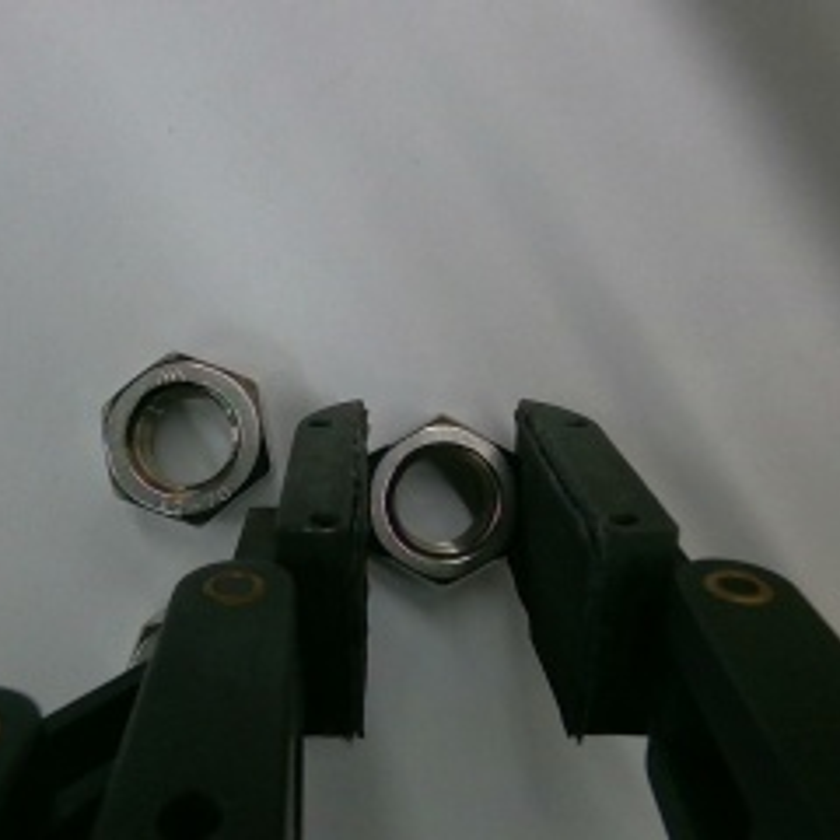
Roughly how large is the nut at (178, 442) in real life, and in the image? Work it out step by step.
Physical span ~ 2.3 cm
Edges: (121, 491), (252, 381)
Span in the image = sqrt((252 - 121)**2 + (491 - 381)**2) = 171 px
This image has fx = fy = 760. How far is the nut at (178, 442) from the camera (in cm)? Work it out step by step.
Distance = focal length * physical span / span in the image = 760 * 2.3 / 171 = 10.2 cm
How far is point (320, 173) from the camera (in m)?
0.116
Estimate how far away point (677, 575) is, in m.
0.070
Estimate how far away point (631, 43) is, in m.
0.122
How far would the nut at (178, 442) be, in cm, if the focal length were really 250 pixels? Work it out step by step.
Distance = focal length * physical span / span in the image = 250 * 2.3 / 171 = 3.4 cm
